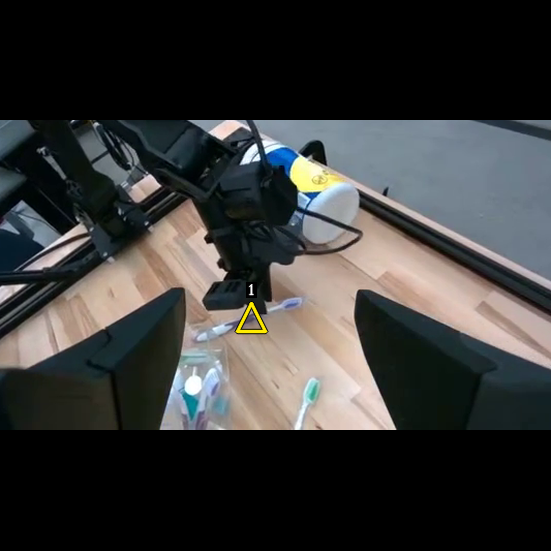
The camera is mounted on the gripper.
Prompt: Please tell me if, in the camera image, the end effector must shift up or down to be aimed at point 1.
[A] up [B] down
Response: B

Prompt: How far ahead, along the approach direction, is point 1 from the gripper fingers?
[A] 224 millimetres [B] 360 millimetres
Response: B

